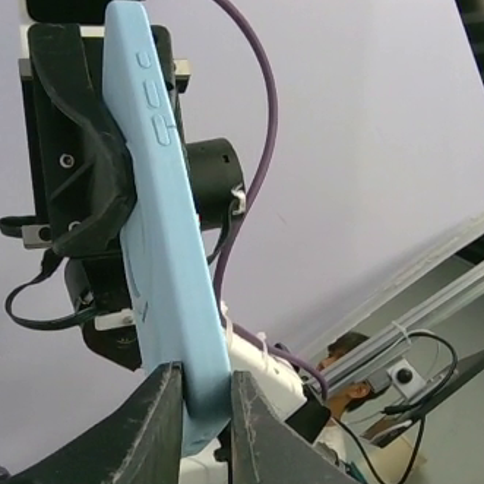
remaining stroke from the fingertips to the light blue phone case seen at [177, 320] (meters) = 0.02
